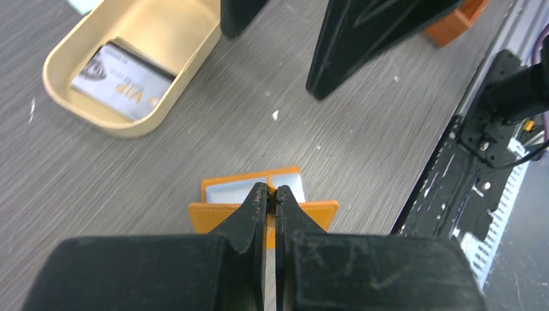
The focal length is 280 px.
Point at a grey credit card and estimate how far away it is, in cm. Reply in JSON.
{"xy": [117, 79], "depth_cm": 27.7}
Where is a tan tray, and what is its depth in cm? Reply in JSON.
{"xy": [168, 28], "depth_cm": 31.2}
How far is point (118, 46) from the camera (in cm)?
28.6
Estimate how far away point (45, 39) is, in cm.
28.1
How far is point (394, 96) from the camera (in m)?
0.37
